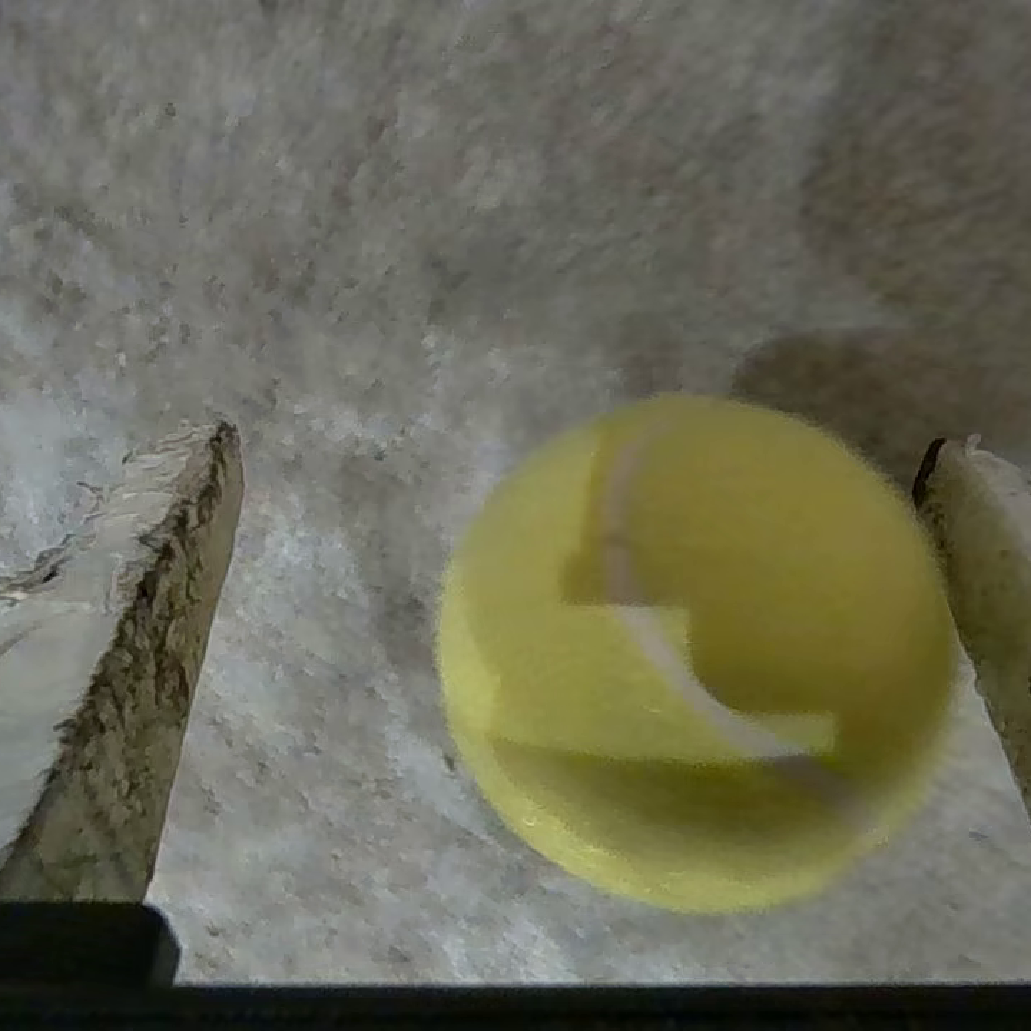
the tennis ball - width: 63 mm.
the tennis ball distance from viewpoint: 102 mm.
